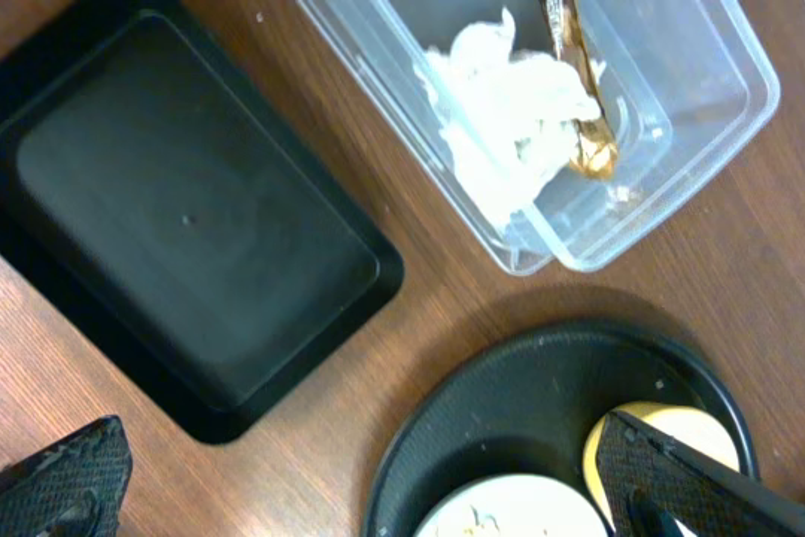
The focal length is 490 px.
TCP lateral offset to the gold-brown wrapper (millimeters) = 173 to the right
TCP lateral offset to the round black tray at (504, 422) (millimeters) = 113 to the right
forward gap from the fingertips along the gripper's axis to the round black tray (millimeters) = 233
